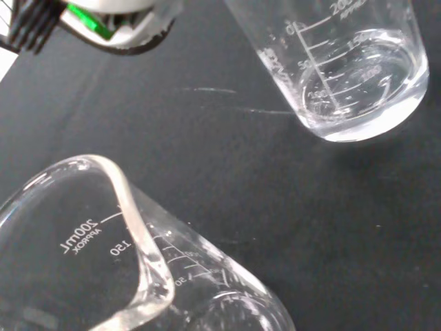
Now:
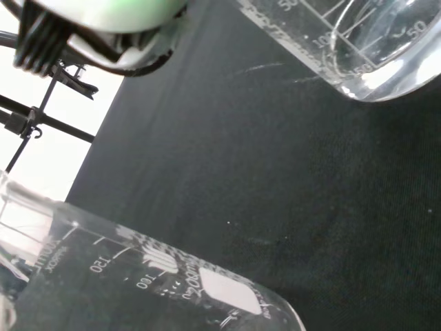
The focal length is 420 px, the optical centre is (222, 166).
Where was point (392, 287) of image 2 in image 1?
[352, 278]
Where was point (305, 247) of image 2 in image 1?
[274, 248]
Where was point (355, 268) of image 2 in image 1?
[320, 264]
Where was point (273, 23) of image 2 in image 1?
[285, 72]
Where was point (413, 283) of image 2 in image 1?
[369, 276]
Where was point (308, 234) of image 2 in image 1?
[276, 237]
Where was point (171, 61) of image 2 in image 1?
[90, 57]
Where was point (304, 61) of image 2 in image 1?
[291, 102]
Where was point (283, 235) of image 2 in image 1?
[250, 237]
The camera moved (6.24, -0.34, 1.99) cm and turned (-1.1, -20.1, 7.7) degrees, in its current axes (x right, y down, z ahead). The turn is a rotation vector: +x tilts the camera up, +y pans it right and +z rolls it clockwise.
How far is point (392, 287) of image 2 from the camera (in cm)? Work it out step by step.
Same point in image 1: (352, 278)
Lens distortion: small
With the camera's turn undone = (352, 278) rotated by (1.1, 20.1, -7.7) degrees = (558, 258)
Parallax in x = 558 - 392 = 166 px
Pixels from centre = 558 - 222 = 336 px
Depth = (focal length * move right - pixels from centre * move ahead) / parallax = (420 * 6.24 - 336 * 1.99) / 166 = (2620.8 - 668.64) / 166 = 1952.16 / 166 = 11.8 cm
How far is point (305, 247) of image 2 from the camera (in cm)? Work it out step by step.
Same point in image 1: (274, 248)
Lens distortion: small
With the camera's turn undone = (274, 248) rotated by (1.1, 20.1, -7.7) degrees = (448, 230)
Parallax in x = 448 - 305 = 143 px
Pixels from centre = 448 - 222 = 226 px
Depth = (focal length * move right - pixels from centre * move ahead) / parallax = (420 * 6.24 - 226 * 1.99) / 143 = (2620.8 - 449.74) / 143 = 2171.06 / 143 = 15.2 cm
